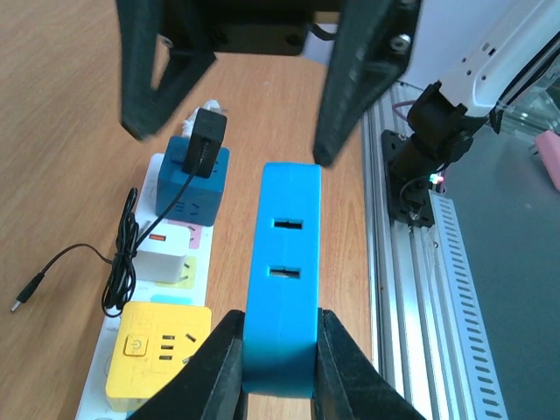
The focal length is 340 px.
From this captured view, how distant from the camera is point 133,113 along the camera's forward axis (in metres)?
0.129

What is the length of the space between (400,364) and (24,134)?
1.597 feet

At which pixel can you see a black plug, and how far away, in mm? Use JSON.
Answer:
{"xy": [206, 140], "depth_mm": 276}

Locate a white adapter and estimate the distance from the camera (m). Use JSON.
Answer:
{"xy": [166, 254], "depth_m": 0.266}

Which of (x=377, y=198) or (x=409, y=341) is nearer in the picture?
(x=409, y=341)

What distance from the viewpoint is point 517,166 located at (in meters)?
0.688

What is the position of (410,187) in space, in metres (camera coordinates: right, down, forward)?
(0.202, -0.030, 0.516)

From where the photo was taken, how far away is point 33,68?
17.79 inches

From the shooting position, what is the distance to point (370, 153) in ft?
1.868

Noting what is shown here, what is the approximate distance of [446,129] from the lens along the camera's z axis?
42.8 cm

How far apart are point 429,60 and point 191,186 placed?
64.9 centimetres

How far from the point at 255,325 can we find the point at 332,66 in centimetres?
7.9

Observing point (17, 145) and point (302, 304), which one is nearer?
point (302, 304)

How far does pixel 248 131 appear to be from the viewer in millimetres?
509

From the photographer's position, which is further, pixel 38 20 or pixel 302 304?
pixel 38 20

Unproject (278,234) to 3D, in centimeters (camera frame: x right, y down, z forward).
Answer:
(0.0, 0.7, 8.6)

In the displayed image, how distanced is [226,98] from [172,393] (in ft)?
1.735

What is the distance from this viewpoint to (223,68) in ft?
1.926

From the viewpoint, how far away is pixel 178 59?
6.48 inches
